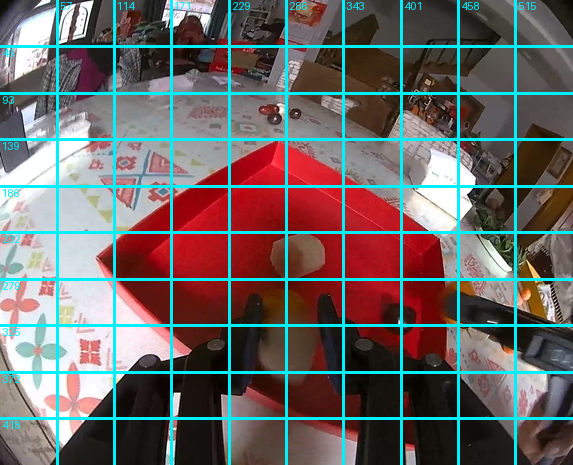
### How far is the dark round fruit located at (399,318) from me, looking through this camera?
15.6 centimetres

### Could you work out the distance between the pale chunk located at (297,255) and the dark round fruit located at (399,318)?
9.5 centimetres

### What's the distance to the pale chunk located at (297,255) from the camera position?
16.0 centimetres

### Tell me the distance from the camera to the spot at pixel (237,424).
9.6 centimetres

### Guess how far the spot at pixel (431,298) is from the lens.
19.0 centimetres

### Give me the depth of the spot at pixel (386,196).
34.3 centimetres

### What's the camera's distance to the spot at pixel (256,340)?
9.2 centimetres

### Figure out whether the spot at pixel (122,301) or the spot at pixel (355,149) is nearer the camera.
the spot at pixel (122,301)

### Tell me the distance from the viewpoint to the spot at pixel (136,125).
27.3 centimetres

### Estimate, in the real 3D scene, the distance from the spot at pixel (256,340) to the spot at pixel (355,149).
45.5 centimetres

